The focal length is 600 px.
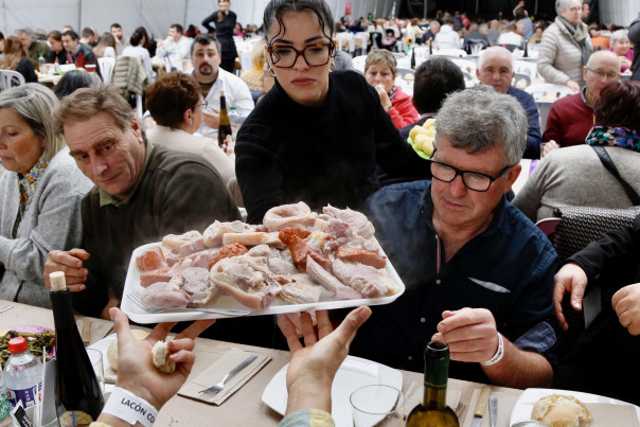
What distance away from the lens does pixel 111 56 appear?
34.8ft

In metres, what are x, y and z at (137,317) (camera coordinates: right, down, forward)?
(-0.41, 0.23, 1.34)

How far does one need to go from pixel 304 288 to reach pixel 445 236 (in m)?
0.68

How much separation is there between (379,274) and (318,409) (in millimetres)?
559

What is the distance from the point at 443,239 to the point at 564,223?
0.69 metres

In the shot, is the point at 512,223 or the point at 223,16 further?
the point at 223,16

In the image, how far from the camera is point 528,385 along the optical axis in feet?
5.52

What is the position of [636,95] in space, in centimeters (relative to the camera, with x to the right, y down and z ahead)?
(152, -57, 286)

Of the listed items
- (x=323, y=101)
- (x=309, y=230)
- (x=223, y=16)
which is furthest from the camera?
(x=223, y=16)

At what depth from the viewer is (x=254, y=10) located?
1841 centimetres

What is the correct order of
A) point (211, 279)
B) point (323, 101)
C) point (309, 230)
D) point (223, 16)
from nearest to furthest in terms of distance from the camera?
point (211, 279), point (309, 230), point (323, 101), point (223, 16)

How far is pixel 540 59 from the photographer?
20.2 feet

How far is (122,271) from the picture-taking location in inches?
89.8

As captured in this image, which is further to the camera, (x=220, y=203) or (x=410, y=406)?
(x=220, y=203)

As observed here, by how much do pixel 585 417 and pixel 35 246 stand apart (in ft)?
6.50

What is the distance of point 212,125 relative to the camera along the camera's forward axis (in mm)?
4940

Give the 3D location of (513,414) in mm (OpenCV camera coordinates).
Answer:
(473, 493, 1455)

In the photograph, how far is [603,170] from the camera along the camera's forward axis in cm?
271

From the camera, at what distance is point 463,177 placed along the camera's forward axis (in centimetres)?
181

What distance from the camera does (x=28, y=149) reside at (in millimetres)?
2549

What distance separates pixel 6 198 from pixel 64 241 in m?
0.49

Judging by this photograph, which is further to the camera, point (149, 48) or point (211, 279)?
point (149, 48)

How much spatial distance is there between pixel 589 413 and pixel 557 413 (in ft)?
0.34
